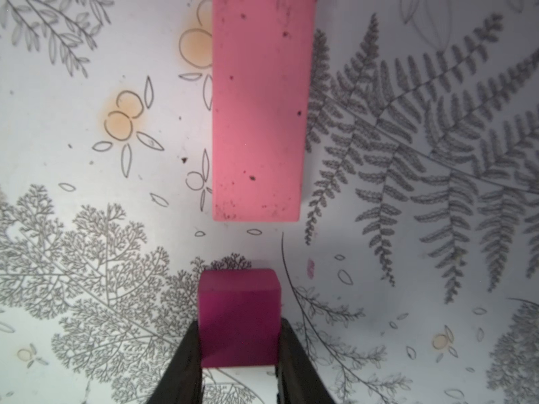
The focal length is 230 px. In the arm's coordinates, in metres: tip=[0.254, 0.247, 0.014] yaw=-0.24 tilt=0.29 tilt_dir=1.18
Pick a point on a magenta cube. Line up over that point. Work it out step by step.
Magenta cube: at (239, 307)
Where the gripper would land: (238, 332)
Offset right in the picture ≈ -0.001 m
Offset up in the picture ≈ 0.019 m
Picture right, in the arm's axes = (cos(yaw), sin(yaw)) = (cos(-0.24), sin(-0.24)) = (0.971, -0.238)
Picture up, in the arm's axes = (-sin(yaw), cos(yaw)) = (0.238, 0.971)
Move = offset right × picture right + offset up × picture up = -0.001 × (0.971, -0.238) + 0.019 × (0.238, 0.971) = (0.004, 0.019) m
Target = tip + move = (0.254, 0.247) + (0.004, 0.019) = (0.258, 0.266) m
Length of the move = √(0.004² + 0.019²) = 0.019 m
Lined up before moving (within 0.02 m)? 0.019 < 0.02, so yes
